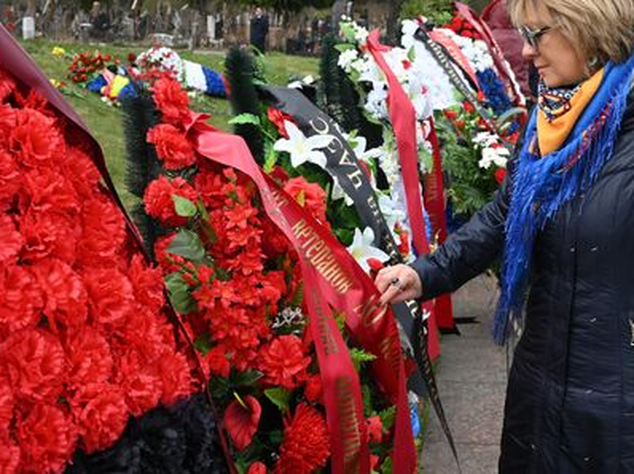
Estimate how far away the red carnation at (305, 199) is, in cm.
282.2
